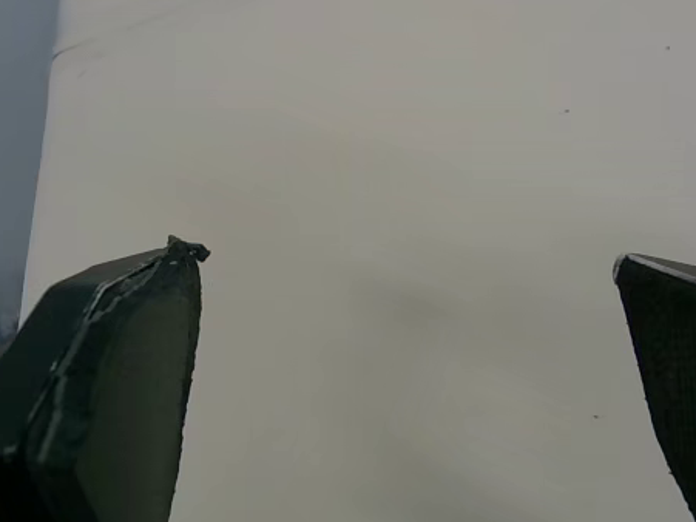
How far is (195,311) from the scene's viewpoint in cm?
9.7

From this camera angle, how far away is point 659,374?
0.085m

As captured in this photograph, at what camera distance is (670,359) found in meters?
0.082

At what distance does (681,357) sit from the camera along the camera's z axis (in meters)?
0.079

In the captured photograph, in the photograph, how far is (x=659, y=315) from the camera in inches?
3.37

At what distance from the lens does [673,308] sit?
0.268 feet

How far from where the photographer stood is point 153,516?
0.236ft

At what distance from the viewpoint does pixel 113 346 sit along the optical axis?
64mm

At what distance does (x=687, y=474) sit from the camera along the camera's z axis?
0.076 meters

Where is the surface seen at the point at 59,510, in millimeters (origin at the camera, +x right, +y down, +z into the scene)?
(-27, 24, 56)
